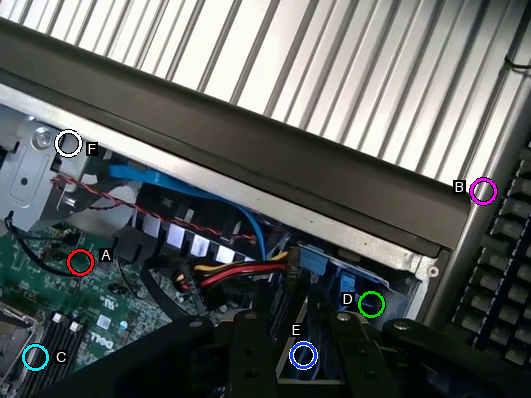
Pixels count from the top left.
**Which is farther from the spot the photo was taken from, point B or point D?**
point B

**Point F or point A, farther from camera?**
point A

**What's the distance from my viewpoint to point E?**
204 mm

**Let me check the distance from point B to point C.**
483 mm

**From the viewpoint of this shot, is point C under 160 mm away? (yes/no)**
no

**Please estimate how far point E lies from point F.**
236 mm

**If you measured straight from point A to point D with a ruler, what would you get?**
294 mm

